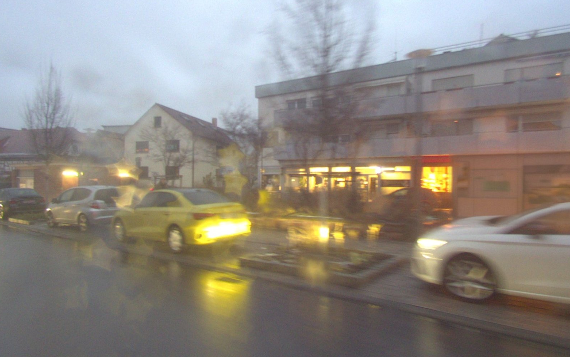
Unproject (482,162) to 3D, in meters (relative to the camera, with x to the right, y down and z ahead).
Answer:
(11.96, -0.93, 22.86)

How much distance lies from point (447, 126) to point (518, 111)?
3.88 meters

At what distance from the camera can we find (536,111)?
877 inches

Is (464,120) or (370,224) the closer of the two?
(370,224)

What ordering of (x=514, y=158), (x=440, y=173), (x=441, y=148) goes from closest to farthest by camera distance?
(x=514, y=158) → (x=441, y=148) → (x=440, y=173)

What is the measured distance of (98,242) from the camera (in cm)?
1107

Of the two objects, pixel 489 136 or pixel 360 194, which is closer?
pixel 360 194

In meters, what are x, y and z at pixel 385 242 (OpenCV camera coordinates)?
(2.58, 1.60, 9.49)

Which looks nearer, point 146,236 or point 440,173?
point 146,236

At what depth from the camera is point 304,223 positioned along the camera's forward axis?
1107 cm

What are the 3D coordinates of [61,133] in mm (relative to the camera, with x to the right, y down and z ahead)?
(-10035, -1948, 15360)

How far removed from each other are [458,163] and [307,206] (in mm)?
13648

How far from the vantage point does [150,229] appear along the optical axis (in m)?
8.40

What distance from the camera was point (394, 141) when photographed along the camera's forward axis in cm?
2517

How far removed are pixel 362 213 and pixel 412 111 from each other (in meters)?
15.7

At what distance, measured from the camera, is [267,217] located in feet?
38.7

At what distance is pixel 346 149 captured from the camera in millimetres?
26955

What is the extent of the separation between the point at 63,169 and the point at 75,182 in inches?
42.5

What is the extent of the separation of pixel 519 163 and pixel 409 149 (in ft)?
20.2

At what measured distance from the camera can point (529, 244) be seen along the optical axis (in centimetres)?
444

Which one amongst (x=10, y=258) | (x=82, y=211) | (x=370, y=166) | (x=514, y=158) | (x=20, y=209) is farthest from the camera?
(x=370, y=166)

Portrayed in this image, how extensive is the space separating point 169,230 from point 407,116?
21.8 meters

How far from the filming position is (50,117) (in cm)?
1466
